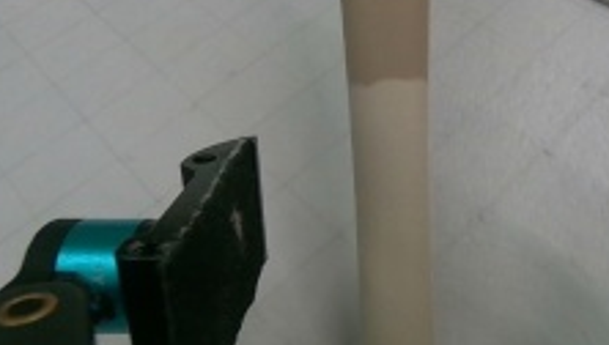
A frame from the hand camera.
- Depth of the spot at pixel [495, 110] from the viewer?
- 14.2 centimeters.
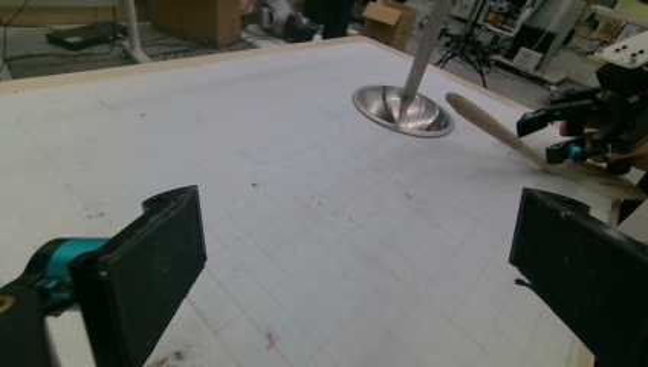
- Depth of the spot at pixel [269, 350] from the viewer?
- 18.7 centimeters.
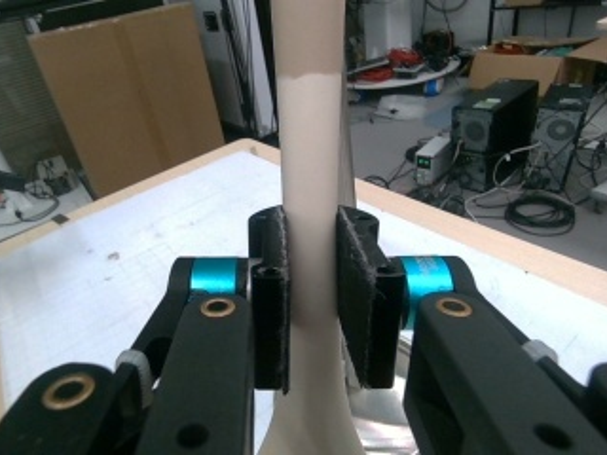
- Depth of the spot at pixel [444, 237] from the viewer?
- 52.4 centimeters.
